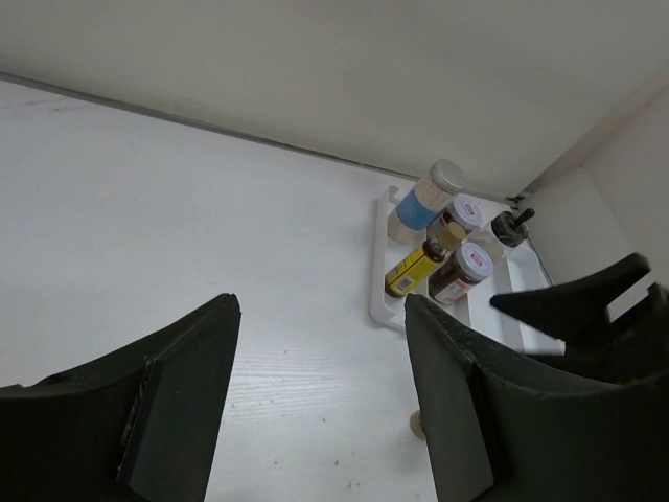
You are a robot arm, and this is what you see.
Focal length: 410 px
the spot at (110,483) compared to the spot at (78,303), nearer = spot at (110,483)
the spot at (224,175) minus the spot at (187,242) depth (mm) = 88
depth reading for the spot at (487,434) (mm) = 72
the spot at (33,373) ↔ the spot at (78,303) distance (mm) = 76
